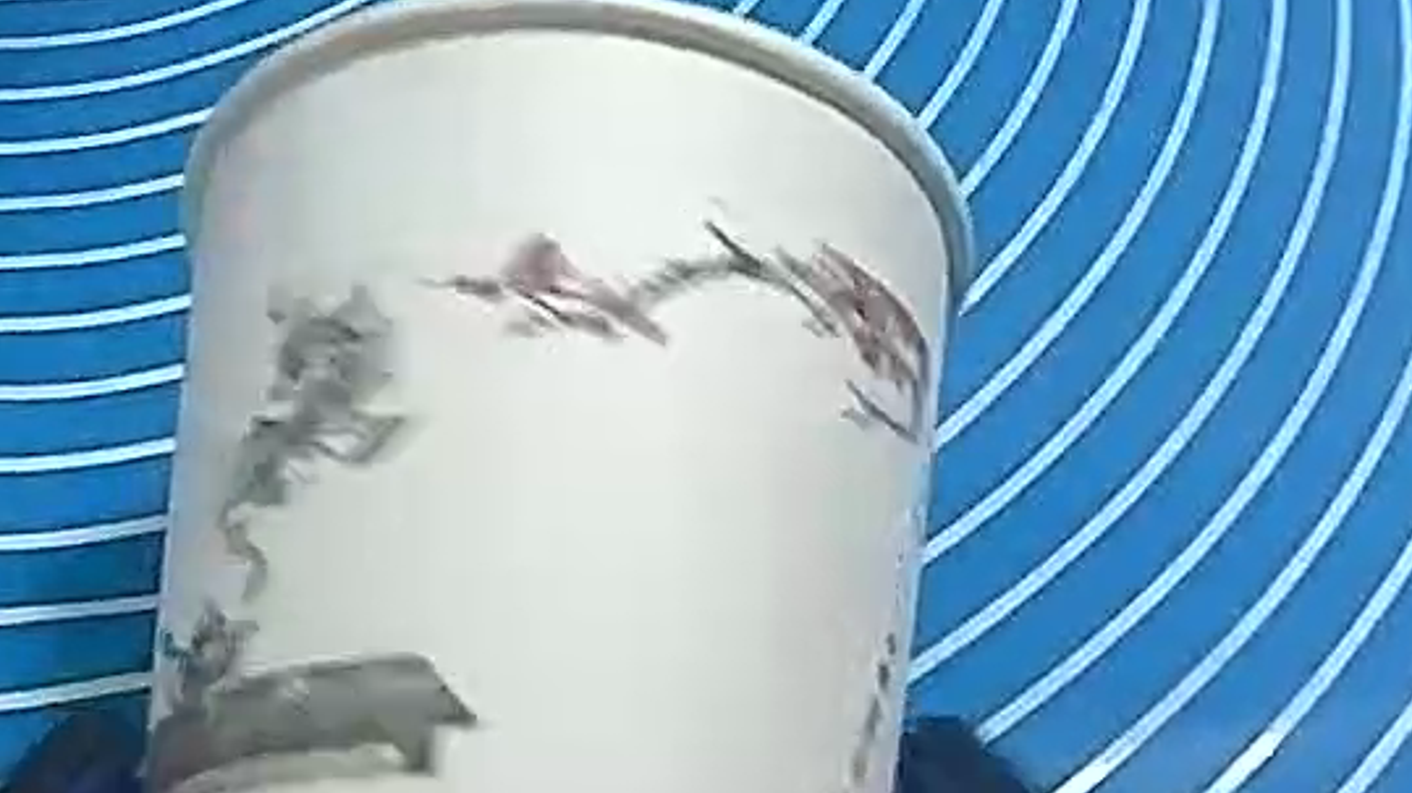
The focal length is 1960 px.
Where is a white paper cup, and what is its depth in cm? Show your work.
Position in the image: (569, 310)
Edge pixels: (167, 568), (909, 620)
Size in the image = sqrt((909 - 167)^2 + (620 - 568)^2) = 744 px
Real size: about 5.1 cm
Depth = focal length * real size / size in the image = 1960 * 5.1 / 744 = 13.4 cm
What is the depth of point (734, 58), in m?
0.139
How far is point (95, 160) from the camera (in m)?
0.235
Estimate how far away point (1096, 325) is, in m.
0.221
